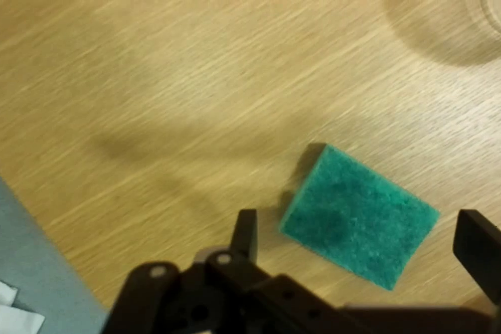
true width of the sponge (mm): 62
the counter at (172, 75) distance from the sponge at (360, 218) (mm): 144
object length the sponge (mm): 88
